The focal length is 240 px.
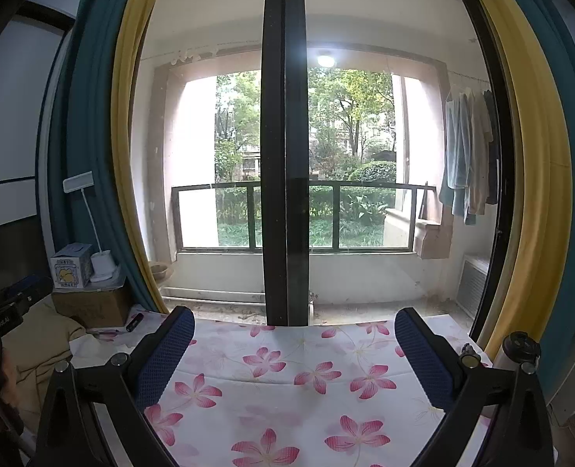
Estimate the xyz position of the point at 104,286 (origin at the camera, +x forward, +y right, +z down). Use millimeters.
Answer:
(525, -524, 145)

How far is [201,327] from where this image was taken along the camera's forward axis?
62.1cm

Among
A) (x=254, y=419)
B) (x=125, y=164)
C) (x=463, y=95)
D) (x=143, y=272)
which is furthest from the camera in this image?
(x=463, y=95)

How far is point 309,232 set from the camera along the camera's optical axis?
66.4 cm

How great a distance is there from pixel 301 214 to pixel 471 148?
3.648 ft

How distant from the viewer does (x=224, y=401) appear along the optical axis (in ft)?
1.22

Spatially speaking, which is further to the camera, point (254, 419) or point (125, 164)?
point (125, 164)

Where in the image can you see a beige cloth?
[36,352]

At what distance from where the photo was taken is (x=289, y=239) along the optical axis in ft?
2.10

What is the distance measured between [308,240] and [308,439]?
0.49 metres

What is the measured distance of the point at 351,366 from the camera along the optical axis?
45.7 cm

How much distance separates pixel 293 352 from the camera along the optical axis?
1.718 feet

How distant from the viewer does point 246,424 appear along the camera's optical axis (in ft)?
1.04

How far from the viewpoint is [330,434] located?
289mm

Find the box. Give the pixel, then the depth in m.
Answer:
(93, 307), 0.510 m

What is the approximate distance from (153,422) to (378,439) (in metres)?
0.40

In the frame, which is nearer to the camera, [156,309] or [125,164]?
[125,164]

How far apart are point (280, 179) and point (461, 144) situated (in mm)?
1154

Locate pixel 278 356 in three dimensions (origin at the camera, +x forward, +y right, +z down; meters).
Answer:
(0.512, -0.022, 0.287)
